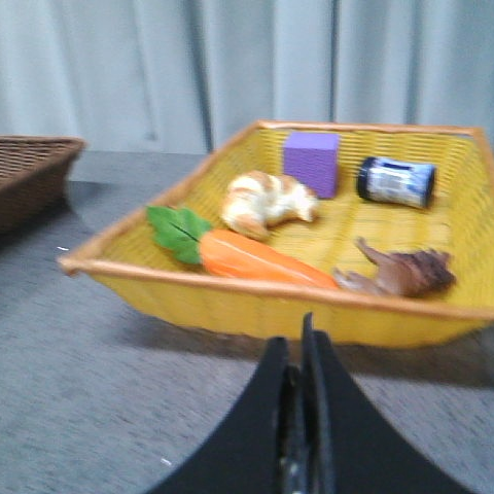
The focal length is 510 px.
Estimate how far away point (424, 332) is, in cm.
31.6
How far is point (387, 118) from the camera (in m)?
0.743
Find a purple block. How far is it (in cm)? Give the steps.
Position in the image: (309, 151)
Edges: (283, 163), (337, 166)
Size in pixels = sqrt((337 - 283)**2 + (166 - 163)**2) = 54 px
Physical size ~ 5.9 cm
Distance = focal length * physical size / size in pixels = 510 * 5.9 / 54 = 55.7 cm
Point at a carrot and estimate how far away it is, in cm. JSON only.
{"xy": [228, 254], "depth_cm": 40.1}
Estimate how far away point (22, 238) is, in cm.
53.9
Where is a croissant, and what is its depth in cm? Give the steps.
Position in the image: (261, 200)
Edges: (224, 200), (316, 213)
Size in pixels = sqrt((316 - 224)**2 + (213 - 200)**2) = 93 px
Physical size ~ 9.5 cm
Distance = focal length * physical size / size in pixels = 510 * 9.5 / 93 = 52.1 cm
